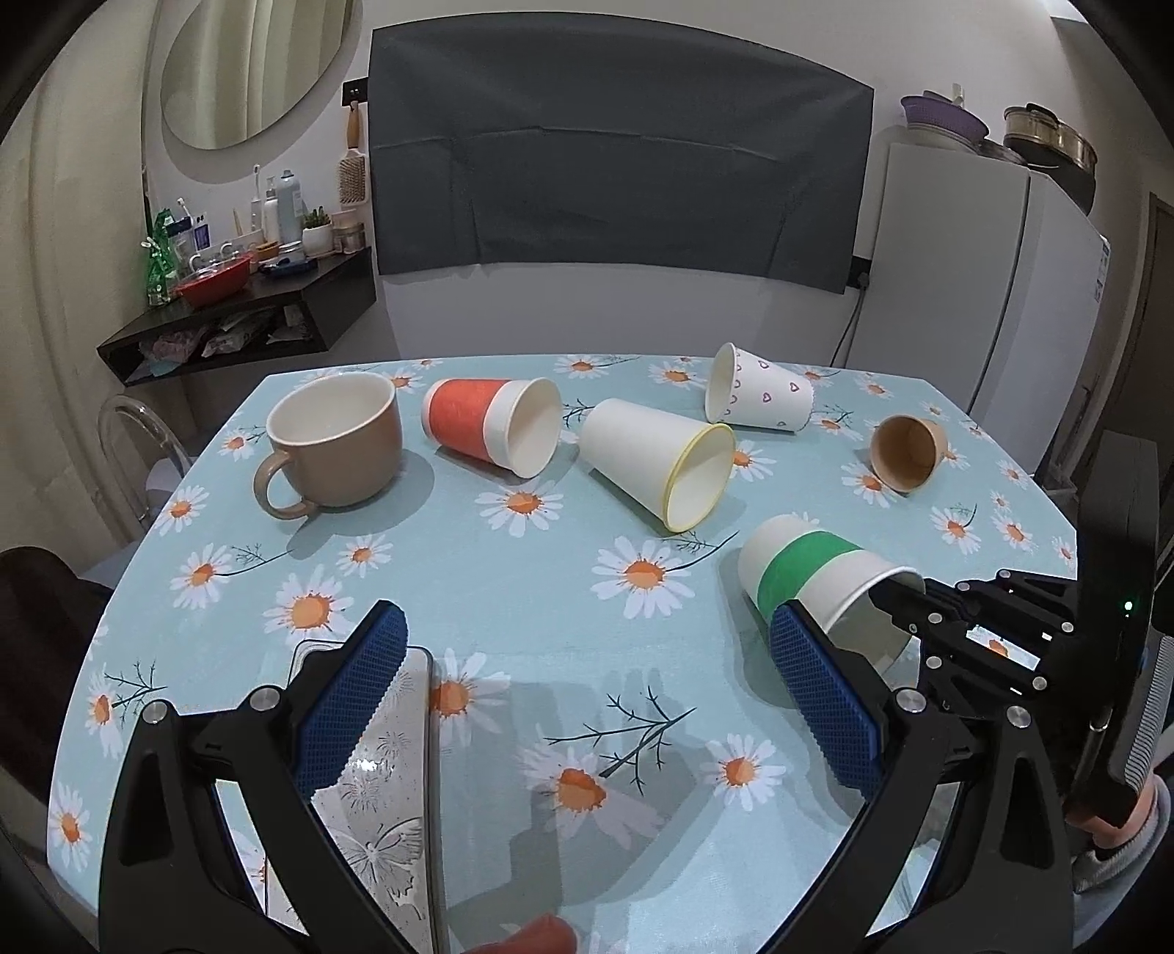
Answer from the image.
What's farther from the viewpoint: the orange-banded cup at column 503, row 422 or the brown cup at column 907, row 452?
the brown cup
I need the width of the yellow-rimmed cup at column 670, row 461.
~0.063 m
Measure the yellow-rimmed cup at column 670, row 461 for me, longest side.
~0.109 m
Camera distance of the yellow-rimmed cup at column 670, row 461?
~0.263 m
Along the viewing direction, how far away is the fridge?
~0.714 m
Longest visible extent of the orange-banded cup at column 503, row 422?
~0.109 m
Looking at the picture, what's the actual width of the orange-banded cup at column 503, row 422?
~0.059 m
